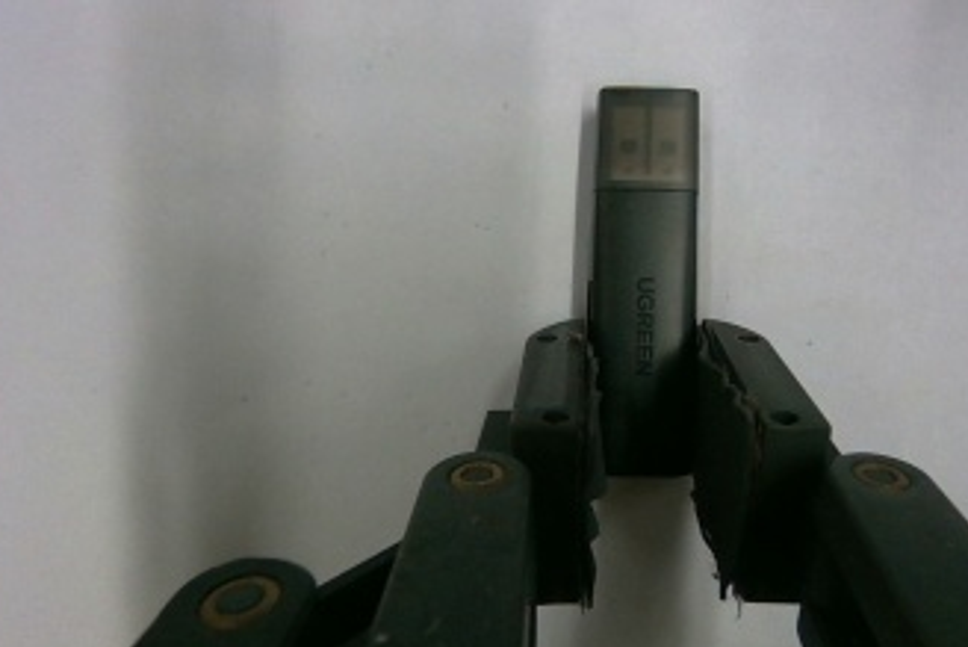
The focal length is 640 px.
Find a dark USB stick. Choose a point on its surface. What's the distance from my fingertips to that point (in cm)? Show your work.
Where the fingertips would meet: at (636, 397), depth ≈ 11.4 cm
Dark USB stick: at (647, 116), depth ≈ 8.9 cm
Forward = object depth - fingertip depth = 8.9 - 11.4 = -2.5 cm
Right of the fingertips ≈ 0.0 cm
Down from the fingertips ≈ -4.0 cm
Distance = sqrt(forward^2 + right^2 + down^2) = sqrt((-2.5)^2 + 0.0^2 + (-4.0)^2) = 4.7 cm
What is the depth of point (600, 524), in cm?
11.3
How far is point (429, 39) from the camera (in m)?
0.109
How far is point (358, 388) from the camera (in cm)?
11.2
